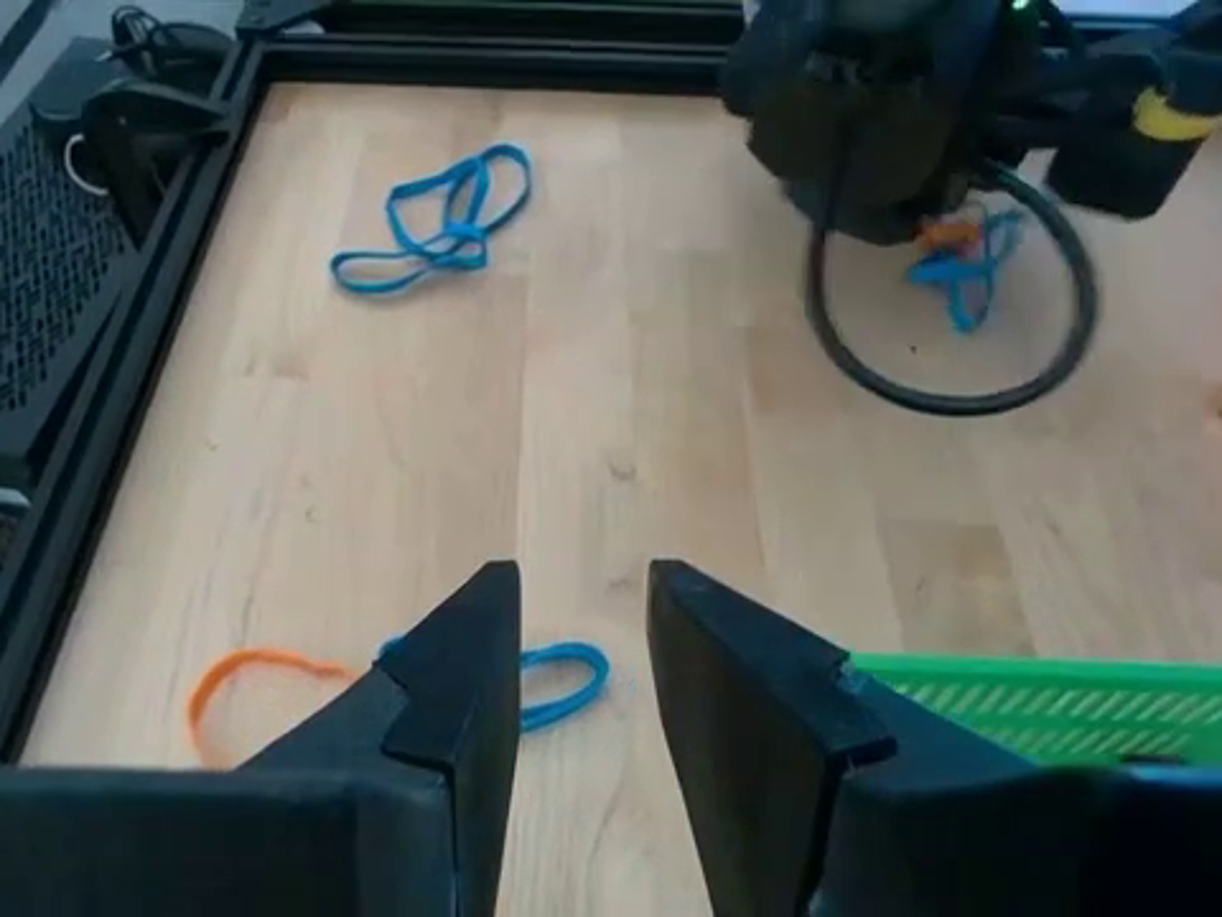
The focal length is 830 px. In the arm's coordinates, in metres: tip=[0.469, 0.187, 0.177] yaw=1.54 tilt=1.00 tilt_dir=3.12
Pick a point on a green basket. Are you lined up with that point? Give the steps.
Green basket: pixel (1073, 711)
Going straight down, the gripper lands at: (559, 882)
Gap right in the image ~ 0.153 m
Gap up in the image ~ 0.038 m
Image right, in the arm's axes = (cos(yaw), sin(yaw)) = (cos(1.54), sin(1.54)) = (0.031, 1.000)
Image up, in the arm's axes = (-sin(yaw), cos(yaw)) = (-1.000, 0.031)
Move = gap right * image right + gap up * image up = 0.153 * (0.031, 1.000) + 0.038 * (-1.000, 0.031) = (-0.033, 0.154) m
New position = tip + move = (0.469, 0.187) + (-0.033, 0.154) = (0.436, 0.341) m
Length of the move = sqrt((-0.033)**2 + 0.154**2) = 0.157 m
Lined up (within 0.02 m)? 0.157 >= 0.02, so no
